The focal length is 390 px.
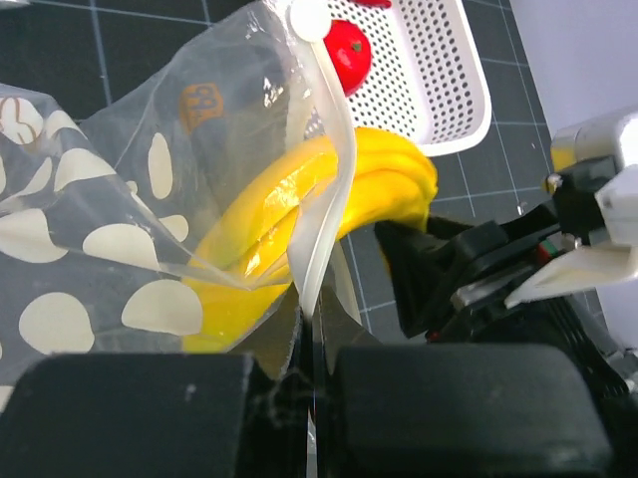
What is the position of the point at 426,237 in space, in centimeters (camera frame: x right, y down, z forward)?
(5.7, -0.2, 21.1)

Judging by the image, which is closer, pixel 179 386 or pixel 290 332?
pixel 179 386

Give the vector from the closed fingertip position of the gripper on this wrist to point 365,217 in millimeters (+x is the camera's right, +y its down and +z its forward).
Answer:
(25, -30, 39)

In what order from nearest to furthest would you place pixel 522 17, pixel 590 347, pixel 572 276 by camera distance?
pixel 572 276 < pixel 590 347 < pixel 522 17

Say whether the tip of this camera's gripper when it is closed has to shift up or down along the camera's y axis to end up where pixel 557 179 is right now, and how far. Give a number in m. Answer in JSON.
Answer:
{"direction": "up", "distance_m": 0.037}

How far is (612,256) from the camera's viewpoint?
11.3 cm

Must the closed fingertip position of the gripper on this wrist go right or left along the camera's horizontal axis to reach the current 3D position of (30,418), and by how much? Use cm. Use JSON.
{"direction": "left", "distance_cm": 2.0}

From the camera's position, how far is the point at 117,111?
0.33 metres

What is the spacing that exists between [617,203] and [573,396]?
95 mm

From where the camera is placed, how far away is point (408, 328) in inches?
8.98

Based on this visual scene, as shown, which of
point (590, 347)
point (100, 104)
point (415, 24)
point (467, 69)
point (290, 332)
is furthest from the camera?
point (415, 24)

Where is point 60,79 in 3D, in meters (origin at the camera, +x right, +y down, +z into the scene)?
(-0.217, -0.135, 0.323)

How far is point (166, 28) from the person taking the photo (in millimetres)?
376

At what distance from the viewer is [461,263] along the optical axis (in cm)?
16.0

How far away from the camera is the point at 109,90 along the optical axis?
340 mm

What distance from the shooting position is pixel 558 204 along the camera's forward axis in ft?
0.41

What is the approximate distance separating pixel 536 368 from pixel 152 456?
0.03 m

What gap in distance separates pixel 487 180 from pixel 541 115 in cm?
21.5

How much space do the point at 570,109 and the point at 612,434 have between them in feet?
2.29

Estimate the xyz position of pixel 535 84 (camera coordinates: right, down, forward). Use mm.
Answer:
(374, -272, 671)

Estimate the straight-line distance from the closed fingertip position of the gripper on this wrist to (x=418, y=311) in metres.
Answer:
0.09

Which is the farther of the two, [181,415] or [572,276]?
[572,276]

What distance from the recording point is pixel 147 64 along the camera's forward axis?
35.9 cm

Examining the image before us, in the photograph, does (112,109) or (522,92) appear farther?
(522,92)

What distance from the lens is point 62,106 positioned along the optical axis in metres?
0.32

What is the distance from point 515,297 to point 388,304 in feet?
0.93

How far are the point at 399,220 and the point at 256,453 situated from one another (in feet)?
0.64
